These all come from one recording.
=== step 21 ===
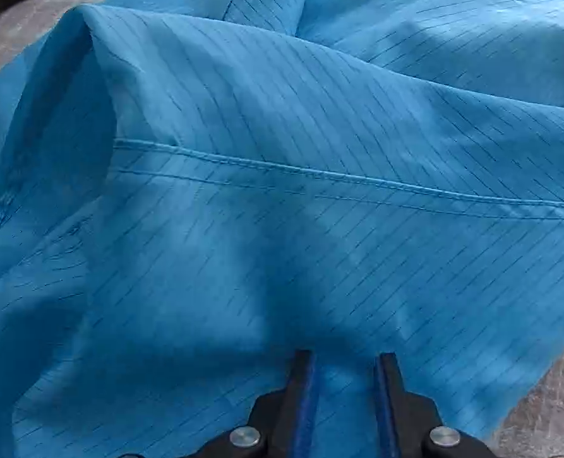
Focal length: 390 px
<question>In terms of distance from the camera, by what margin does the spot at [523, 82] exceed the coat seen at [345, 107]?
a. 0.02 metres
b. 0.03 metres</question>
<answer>b</answer>
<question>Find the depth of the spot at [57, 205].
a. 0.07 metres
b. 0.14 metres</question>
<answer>b</answer>
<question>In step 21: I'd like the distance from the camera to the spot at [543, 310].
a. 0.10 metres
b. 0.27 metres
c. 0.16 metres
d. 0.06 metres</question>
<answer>a</answer>
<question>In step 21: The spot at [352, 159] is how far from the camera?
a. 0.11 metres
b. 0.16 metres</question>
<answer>a</answer>
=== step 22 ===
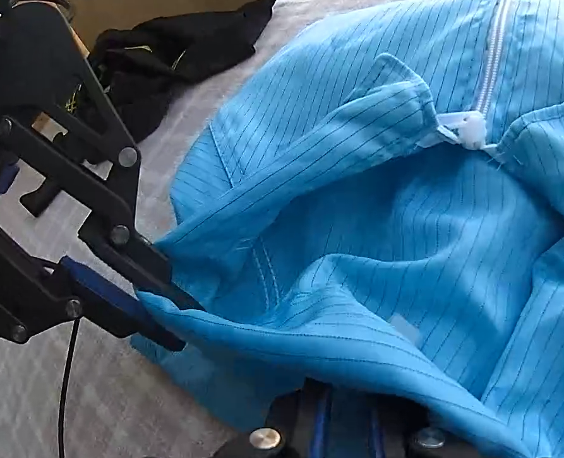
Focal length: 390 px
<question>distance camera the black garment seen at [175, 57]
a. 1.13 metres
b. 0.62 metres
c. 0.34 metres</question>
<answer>c</answer>
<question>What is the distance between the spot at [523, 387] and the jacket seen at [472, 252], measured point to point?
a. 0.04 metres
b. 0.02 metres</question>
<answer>a</answer>
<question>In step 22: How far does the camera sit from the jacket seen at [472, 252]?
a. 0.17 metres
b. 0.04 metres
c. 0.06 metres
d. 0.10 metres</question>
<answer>d</answer>
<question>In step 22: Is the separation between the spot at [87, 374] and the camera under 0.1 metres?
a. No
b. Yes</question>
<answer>a</answer>
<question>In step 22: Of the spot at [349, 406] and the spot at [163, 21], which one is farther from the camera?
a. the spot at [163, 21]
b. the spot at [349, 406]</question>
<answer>a</answer>
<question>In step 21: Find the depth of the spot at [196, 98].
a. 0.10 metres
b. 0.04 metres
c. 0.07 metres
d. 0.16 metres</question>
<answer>a</answer>
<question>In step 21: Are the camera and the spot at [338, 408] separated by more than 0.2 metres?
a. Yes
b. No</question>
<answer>b</answer>
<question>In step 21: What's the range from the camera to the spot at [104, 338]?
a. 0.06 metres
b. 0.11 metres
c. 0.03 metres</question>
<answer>b</answer>
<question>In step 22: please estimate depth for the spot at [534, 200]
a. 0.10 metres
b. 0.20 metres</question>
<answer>a</answer>
